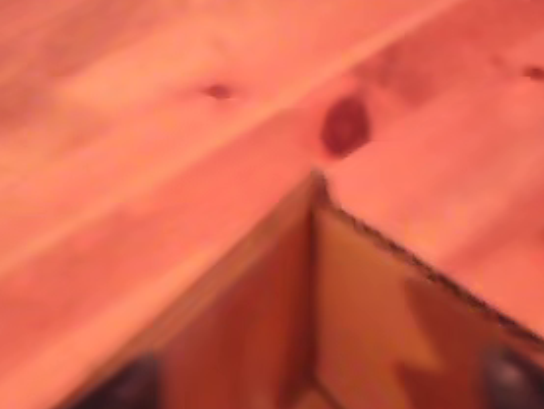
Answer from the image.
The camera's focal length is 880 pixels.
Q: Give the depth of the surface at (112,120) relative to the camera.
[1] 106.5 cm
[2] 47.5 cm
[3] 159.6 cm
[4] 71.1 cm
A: [2] 47.5 cm
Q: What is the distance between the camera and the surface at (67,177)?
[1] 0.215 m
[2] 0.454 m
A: [2] 0.454 m
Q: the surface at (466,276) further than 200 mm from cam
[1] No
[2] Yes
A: [2] Yes
